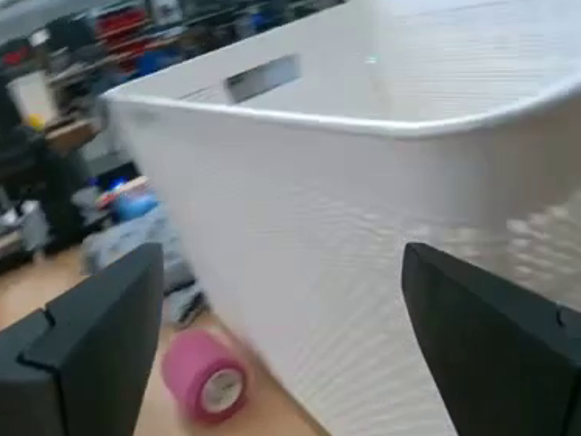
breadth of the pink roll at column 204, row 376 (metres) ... 0.064
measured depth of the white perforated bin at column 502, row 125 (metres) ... 0.100
